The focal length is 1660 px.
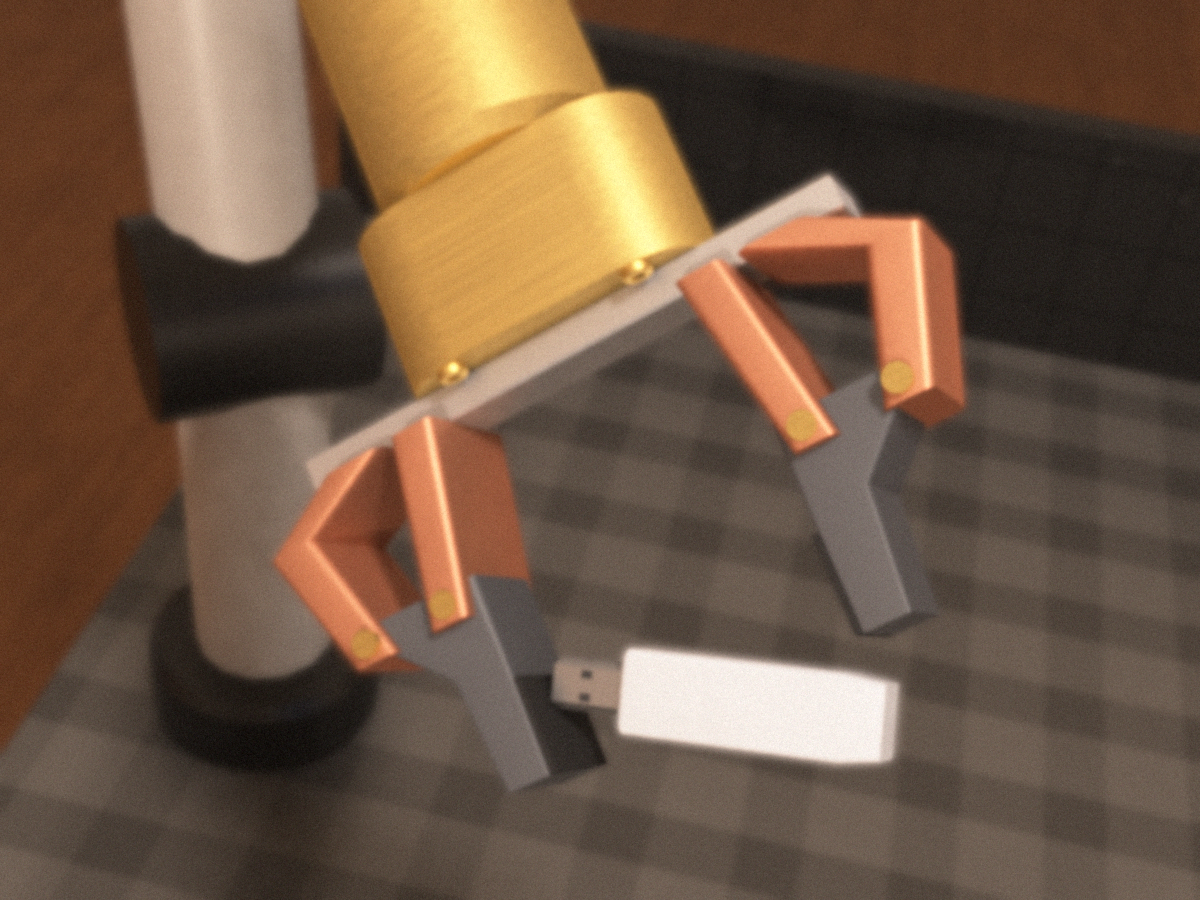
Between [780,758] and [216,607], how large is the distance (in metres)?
0.23

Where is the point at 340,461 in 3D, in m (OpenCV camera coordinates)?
(-0.043, 0.002, 0.272)

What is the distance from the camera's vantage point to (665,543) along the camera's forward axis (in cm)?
73.8

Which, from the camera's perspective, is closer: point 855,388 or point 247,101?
point 855,388

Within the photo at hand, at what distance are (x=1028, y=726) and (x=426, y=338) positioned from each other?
47.8 centimetres

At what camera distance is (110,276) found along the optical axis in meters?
1.93

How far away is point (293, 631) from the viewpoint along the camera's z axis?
600mm

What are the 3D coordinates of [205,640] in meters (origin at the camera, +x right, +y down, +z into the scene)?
(-0.145, 0.070, 0.609)

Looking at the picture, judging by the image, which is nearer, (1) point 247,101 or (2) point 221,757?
(1) point 247,101

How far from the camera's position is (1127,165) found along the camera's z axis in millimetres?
806

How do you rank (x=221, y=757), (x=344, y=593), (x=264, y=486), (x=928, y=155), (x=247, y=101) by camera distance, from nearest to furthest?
(x=344, y=593) < (x=247, y=101) < (x=264, y=486) < (x=221, y=757) < (x=928, y=155)

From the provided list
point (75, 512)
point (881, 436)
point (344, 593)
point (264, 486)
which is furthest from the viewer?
point (75, 512)

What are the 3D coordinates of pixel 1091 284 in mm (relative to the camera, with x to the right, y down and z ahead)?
(252, -85, 850)

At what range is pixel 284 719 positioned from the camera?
600mm

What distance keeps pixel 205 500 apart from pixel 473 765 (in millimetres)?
152

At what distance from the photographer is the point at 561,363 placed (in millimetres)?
260

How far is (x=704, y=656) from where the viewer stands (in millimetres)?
246

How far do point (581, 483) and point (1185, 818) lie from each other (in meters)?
0.29

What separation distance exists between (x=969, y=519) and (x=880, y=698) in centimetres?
55.1

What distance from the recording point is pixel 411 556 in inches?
28.22

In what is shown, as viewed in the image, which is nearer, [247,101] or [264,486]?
[247,101]

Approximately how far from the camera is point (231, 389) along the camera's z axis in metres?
0.51

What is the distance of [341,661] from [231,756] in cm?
5.3
